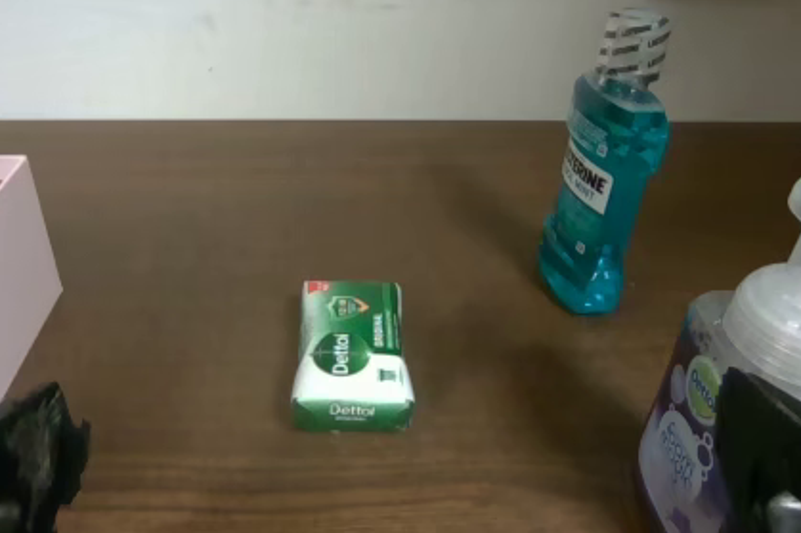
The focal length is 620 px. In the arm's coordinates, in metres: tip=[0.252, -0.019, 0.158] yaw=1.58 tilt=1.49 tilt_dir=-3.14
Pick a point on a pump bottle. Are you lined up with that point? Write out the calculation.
Pump bottle: at (798, 331)
Where the gripper would land if lowered vertically: below the picture
Offset right in the picture ≈ 0.136 m
Offset up in the picture ≈ 0.081 m
Picture right, in the arm's axes = (cos(yaw), sin(yaw)) = (cos(1.58), sin(1.58)) = (-0.009, 1.000)
Picture up, in the arm's axes = (-sin(yaw), cos(yaw)) = (-1.000, -0.009)
Move = offset right × picture right + offset up × picture up = 0.136 × (-0.009, 1.000) + 0.081 × (-1.000, -0.009) = (-0.082, 0.135) m
Target = tip + move = (0.252, -0.019) + (-0.082, 0.135) = (0.170, 0.116) m
Distance to move = √((-0.082)² + 0.135²) = 0.158 m
Lined up (within 0.02 m)? 0.158 ≥ 0.02, so no
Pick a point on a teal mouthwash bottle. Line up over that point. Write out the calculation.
Teal mouthwash bottle: at (618, 121)
Where the gripper would land if lowered vertically: below the picture
Offset right in the picture ≈ 0.133 m
Offset up in the picture ≈ 0.239 m
Picture right, in the arm's axes = (cos(yaw), sin(yaw)) = (cos(1.58), sin(1.58)) = (-0.009, 1.000)
Picture up, in the arm's axes = (-sin(yaw), cos(yaw)) = (-1.000, -0.009)
Move = offset right × picture right + offset up × picture up = 0.133 × (-0.009, 1.000) + 0.239 × (-1.000, -0.009) = (-0.240, 0.131) m
Target = tip + move = (0.252, -0.019) + (-0.240, 0.131) = (0.012, 0.112) m
Distance to move = √((-0.240)² + 0.131²) = 0.273 m
Lined up already (within 0.02 m)? 0.273 ≥ 0.02, so no
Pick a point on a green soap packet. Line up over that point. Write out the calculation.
Green soap packet: at (350, 398)
Where the gripper would land if lowered vertically: below the picture
Offset right in the picture ≈ -0.004 m
Offset up in the picture ≈ 0.136 m
Picture right, in the arm's axes = (cos(yaw), sin(yaw)) = (cos(1.58), sin(1.58)) = (-0.009, 1.000)
Picture up, in the arm's axes = (-sin(yaw), cos(yaw)) = (-1.000, -0.009)
Move = offset right × picture right + offset up × picture up = -0.004 × (-0.009, 1.000) + 0.136 × (-1.000, -0.009) = (-0.136, -0.005) m
Target = tip + move = (0.252, -0.019) + (-0.136, -0.005) = (0.116, -0.024) m
Distance to move = √((-0.136)² + (-0.005)²) = 0.136 m
Lined up already (within 0.02 m)? 0.136 ≥ 0.02, so no
